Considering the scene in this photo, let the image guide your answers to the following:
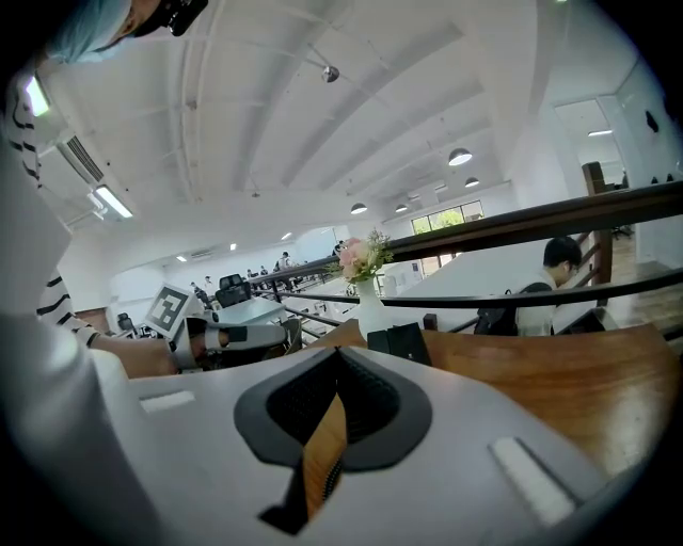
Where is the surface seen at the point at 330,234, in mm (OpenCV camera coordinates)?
(-350, -1468, 6393)

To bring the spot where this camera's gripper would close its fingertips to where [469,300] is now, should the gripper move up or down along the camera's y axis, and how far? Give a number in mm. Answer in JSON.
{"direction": "down", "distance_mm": 67}

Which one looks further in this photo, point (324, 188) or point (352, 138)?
point (324, 188)

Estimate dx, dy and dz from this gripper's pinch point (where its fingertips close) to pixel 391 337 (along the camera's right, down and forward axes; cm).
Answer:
(16.1, 14.5, 33.8)

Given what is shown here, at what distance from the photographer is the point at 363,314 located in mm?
577

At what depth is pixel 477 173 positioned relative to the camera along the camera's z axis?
424.7 cm

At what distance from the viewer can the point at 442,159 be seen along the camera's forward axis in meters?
4.38

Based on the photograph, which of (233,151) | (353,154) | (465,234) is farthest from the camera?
(353,154)

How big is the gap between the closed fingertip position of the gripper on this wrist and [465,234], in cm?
56.4

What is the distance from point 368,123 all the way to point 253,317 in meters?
4.86

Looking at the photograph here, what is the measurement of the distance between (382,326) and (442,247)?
0.35m

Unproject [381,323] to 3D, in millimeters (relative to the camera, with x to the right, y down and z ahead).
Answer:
(150, 188, 545)

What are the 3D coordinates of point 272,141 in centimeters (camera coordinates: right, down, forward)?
(-163.4, -319.3, 319.2)

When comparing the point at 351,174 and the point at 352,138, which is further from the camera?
the point at 351,174

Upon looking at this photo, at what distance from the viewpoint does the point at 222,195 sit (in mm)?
4404

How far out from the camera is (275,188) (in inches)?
199.85

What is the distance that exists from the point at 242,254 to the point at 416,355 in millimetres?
6562

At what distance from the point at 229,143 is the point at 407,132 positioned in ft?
15.08

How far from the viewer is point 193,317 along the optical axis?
0.15 metres

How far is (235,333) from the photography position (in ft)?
0.56

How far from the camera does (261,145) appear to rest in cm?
319.8

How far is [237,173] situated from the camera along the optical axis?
3805 mm

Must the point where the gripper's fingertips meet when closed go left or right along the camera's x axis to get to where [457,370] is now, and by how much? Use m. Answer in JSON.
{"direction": "right", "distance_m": 0.340}

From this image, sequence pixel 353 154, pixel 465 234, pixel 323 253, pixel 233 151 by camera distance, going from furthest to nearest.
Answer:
1. pixel 323 253
2. pixel 353 154
3. pixel 233 151
4. pixel 465 234

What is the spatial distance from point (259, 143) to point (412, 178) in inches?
210.92

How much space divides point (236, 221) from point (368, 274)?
19.547 ft

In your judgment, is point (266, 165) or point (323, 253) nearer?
point (266, 165)
